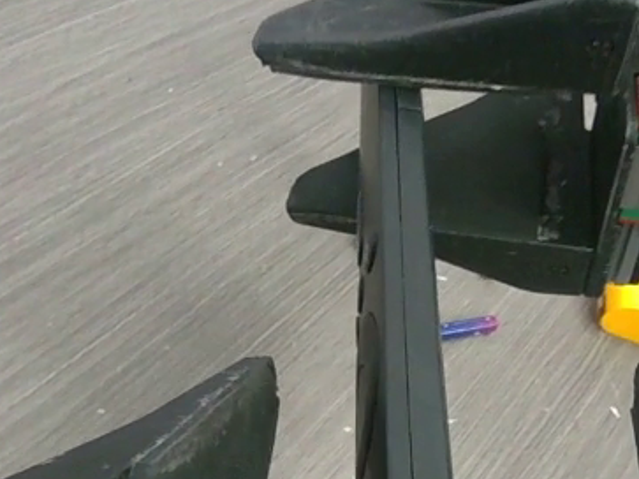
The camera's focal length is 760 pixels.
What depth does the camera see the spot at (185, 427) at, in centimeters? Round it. 11
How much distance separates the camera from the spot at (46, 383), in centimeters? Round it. 38
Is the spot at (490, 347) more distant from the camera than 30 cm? yep
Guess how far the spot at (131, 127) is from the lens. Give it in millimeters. 469
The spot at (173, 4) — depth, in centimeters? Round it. 53
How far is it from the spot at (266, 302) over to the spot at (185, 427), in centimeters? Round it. 33
